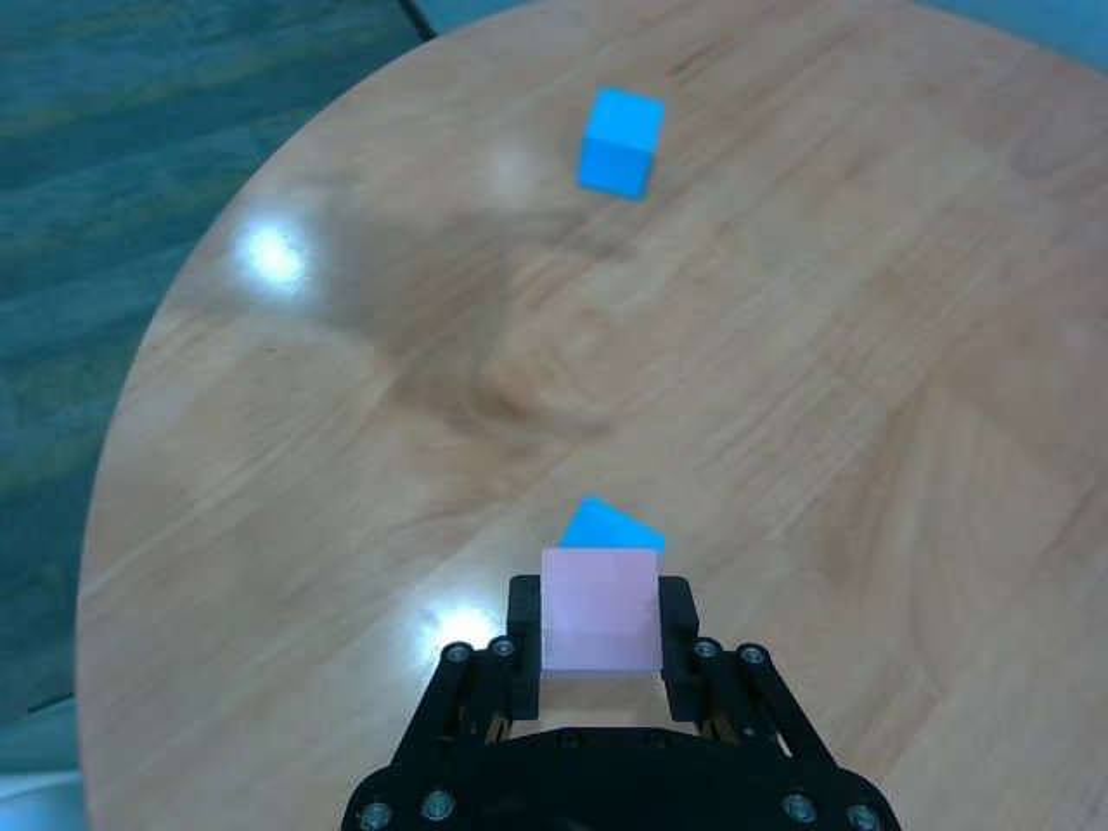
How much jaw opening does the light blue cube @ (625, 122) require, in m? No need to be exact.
Best guess: 0.03 m.
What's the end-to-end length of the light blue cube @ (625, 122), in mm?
It's about 43 mm long.
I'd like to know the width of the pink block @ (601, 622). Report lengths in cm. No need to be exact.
My estimate is 3 cm.
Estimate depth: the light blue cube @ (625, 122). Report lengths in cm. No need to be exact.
Roughly 29 cm.
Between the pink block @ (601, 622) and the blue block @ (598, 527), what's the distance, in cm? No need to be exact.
Around 6 cm.
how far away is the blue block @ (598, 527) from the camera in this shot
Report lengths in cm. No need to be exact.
Approximately 22 cm.
